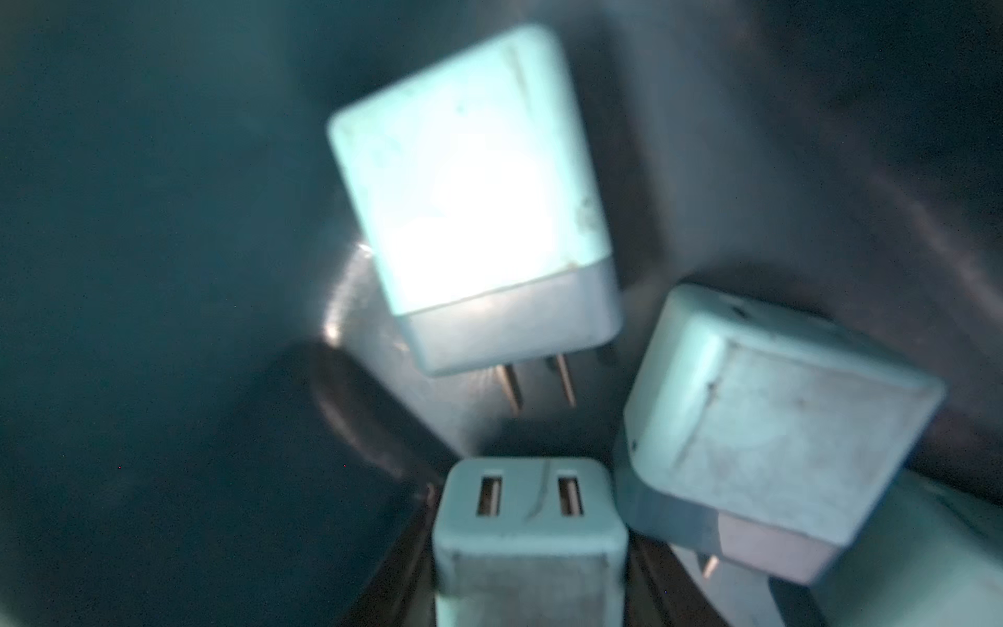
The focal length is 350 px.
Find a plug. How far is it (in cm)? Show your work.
Pixel: (461, 151)
Opposite edges: (379, 276), (599, 197)
Size in the image = √((599 - 379)² + (276 - 197)²) = 234 px
Physical size ≈ 3.8 cm
Depth = focal length · physical size / size in the image = 350 · 3.8 / 234 = 5.7 cm
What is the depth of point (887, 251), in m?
0.071
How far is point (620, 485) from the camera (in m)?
0.071
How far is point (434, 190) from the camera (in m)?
0.055
